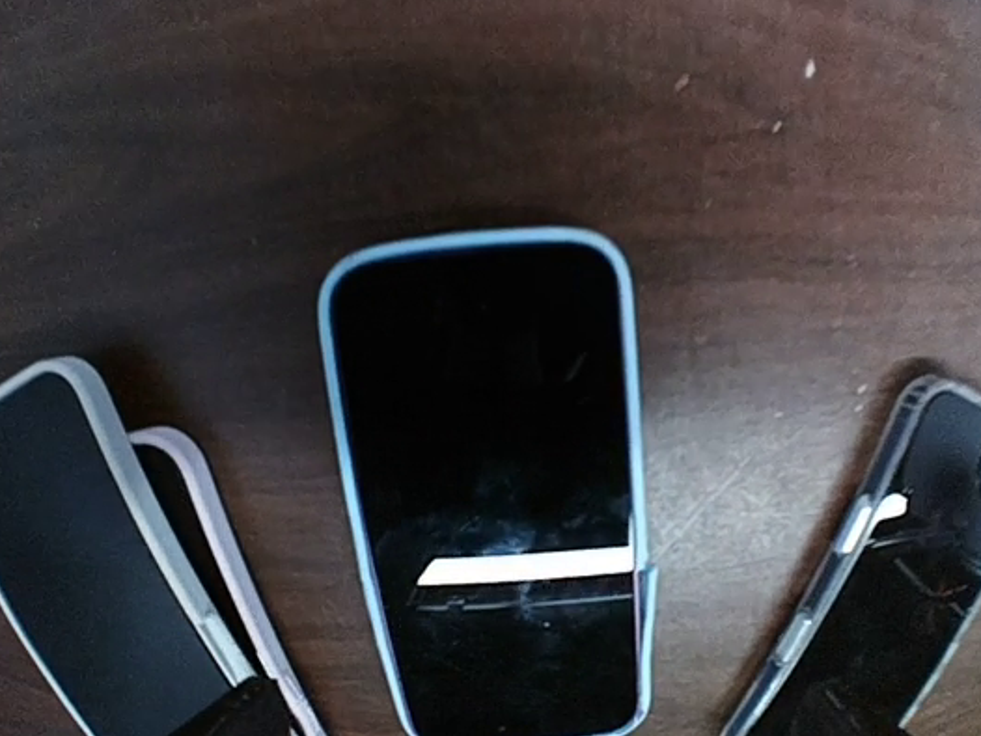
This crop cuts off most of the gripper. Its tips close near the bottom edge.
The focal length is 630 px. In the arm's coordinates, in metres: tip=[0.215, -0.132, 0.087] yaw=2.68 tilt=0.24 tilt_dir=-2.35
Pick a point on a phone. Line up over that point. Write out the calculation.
Phone: pixel (903, 578)
Where the gripper would land: (523, 553)
Offset right in the image ≈ 0.124 m
Offset up in the image ≈ -0.021 m
Image right, in the arm's axes = (cos(yaw), sin(yaw)) = (cos(2.68), sin(2.68)) = (-0.895, 0.445)
Image up, in the arm's axes = (-sin(yaw), cos(yaw)) = (-0.445, -0.895)
Move = offset right × image right + offset up × image up = 0.124 × (-0.895, 0.445) + (-0.021) × (-0.445, -0.895) = (-0.102, 0.074) m
Target = tip + move = (0.215, -0.132) + (-0.102, 0.074) = (0.113, -0.058) m
Distance to move = √((-0.102)² + 0.074²) = 0.126 m
Lined up already (within 0.02 m)? 0.126 ≥ 0.02, so no
